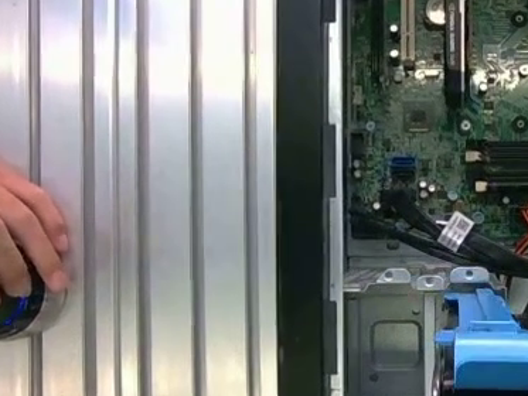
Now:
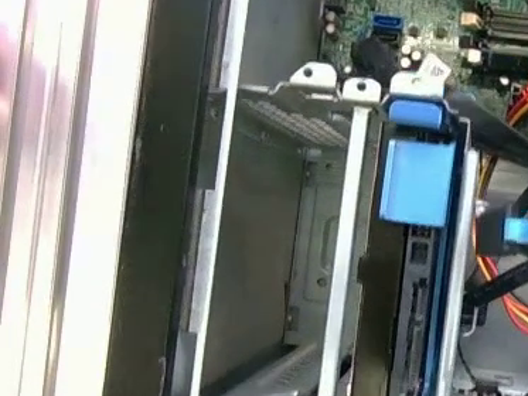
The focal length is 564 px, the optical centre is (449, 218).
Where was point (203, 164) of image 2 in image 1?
[326, 357]
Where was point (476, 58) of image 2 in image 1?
[482, 188]
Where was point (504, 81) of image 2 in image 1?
[506, 200]
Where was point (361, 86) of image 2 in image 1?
[429, 281]
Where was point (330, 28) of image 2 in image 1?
[357, 174]
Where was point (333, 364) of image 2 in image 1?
out of view
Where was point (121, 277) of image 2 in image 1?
out of view
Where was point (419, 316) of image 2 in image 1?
out of view
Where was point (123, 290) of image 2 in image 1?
out of view
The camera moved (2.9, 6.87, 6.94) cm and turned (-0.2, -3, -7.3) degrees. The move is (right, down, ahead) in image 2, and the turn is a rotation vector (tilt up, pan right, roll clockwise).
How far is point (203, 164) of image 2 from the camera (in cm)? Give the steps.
In image 1: (326, 357)
Lens distortion: small
Corrected for the turn = (326, 357) rotated by (0.2, 3, 7.3) degrees = (340, 339)
Shift in y = 339 - 164 = 175 px
Pixels from centre = 339 - 218 = 121 px
Depth = (focal length * move down - pixels from centre * move ahead) / shift = (564 * 6.87 - 121 * 6.94) / 175 = (3874.68 - 839.74) / 175 = 3034.94 / 175 = 17.3 cm
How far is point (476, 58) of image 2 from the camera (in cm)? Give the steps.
In image 1: (482, 188)
Lens distortion: small
Corrected for the turn = (482, 188) rotated by (0.2, 3, 7.3) degrees = (515, 192)
Shift in y = 192 - 58 = 134 px
Pixels from centre = 192 - 218 = -26 px
Depth = (focal length * move down - pixels from centre * move ahead) / shift = (564 * 6.87 - (-26) * 6.94) / 134 = (3874.68 - (-180.44)) / 134 = 4055.12 / 134 = 30.3 cm
